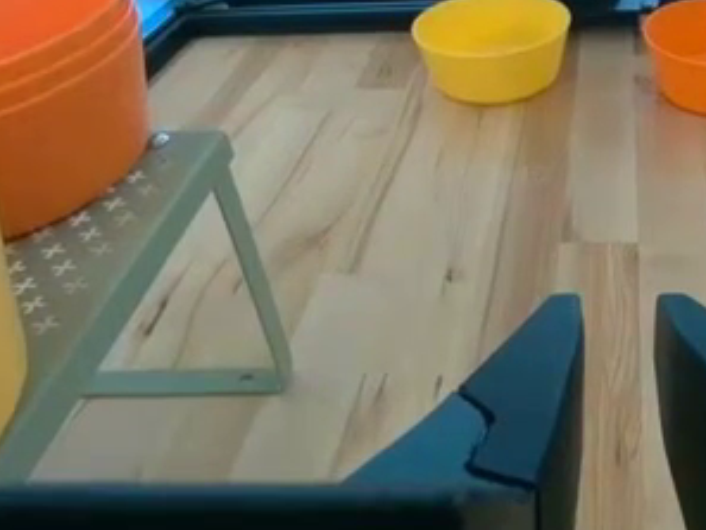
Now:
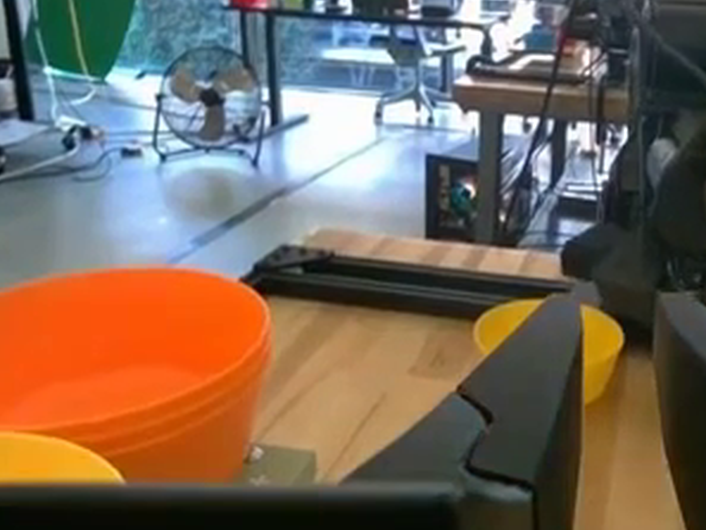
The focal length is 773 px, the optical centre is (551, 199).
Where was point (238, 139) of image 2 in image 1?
out of view
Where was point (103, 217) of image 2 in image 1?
hidden
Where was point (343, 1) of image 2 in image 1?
out of view
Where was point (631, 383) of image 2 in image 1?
[584, 64]
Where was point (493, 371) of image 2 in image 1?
on the gripper
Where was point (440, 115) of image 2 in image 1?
out of view
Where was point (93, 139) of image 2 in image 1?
out of view
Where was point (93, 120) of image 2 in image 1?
out of view
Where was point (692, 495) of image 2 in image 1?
on the gripper
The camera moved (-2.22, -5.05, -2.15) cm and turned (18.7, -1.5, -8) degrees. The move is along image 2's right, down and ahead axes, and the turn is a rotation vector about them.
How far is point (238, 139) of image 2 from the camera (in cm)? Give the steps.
In image 1: out of view, so can't triangulate
Depth: about 398.9 cm
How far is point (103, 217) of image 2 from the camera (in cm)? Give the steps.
In image 1: hidden, so can't triangulate
Depth: about 312.6 cm
